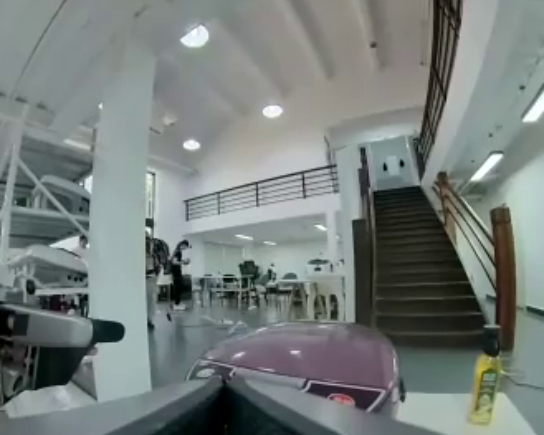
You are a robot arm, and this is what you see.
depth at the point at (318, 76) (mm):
7006
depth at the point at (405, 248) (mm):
3699
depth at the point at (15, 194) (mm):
1386
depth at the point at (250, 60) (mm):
6112
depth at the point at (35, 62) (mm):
1421
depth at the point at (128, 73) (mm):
1352
